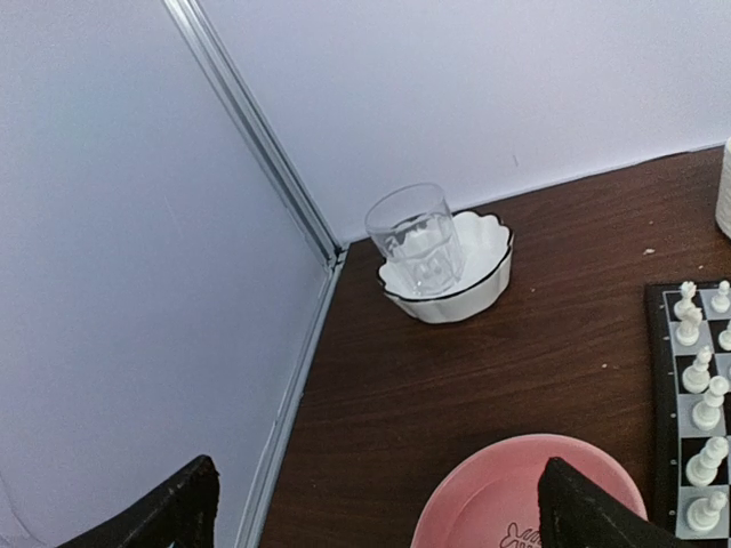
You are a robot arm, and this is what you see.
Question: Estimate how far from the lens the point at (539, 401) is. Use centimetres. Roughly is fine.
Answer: Its depth is about 26 centimetres.

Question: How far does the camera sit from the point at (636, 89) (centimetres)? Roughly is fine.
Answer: I'd say 38 centimetres.

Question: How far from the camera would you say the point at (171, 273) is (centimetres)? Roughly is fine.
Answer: 33 centimetres from the camera.

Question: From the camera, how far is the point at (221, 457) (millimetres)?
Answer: Maybe 314 millimetres.

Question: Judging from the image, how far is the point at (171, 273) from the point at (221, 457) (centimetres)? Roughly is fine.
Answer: Roughly 18 centimetres in a straight line.

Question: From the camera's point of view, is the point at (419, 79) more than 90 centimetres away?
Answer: No

